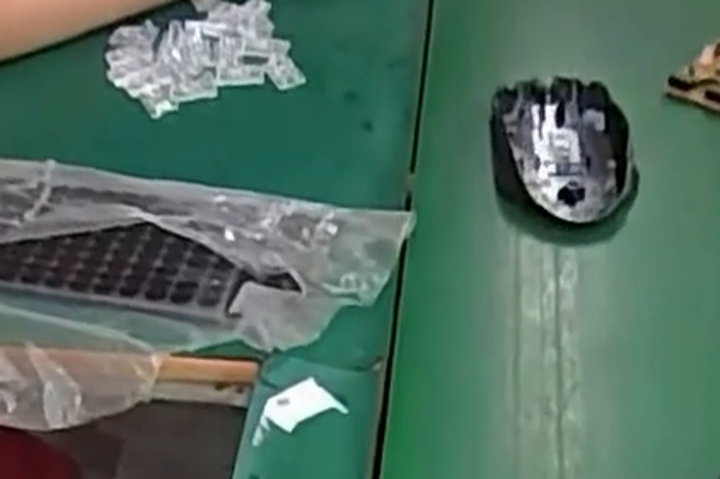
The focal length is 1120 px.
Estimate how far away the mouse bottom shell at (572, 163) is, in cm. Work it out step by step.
Edge pixels: (562, 76), (563, 228)
Physical span ~ 7.6 cm
Apparent span = sqrt((563 - 562)**2 + (228 - 76)**2) = 152 px
Distance from the camera = focal length * physical span / apparent span = 1120 * 7.6 / 152 = 56.0 cm
